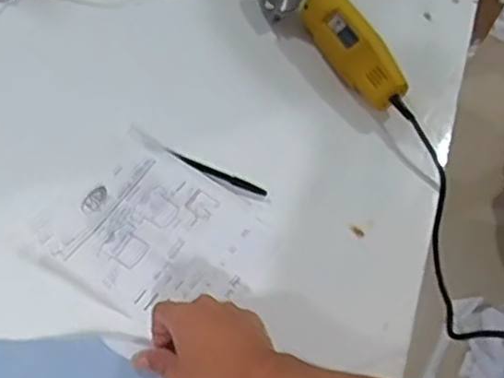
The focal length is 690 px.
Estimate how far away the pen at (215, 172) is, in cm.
75.8
